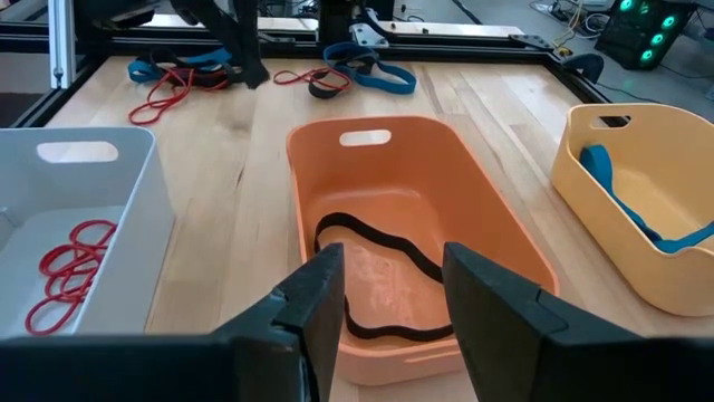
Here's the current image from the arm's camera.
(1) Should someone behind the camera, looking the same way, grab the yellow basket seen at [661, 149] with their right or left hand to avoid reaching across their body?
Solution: Right.
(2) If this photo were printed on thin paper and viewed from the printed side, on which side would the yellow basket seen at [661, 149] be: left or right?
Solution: Right.
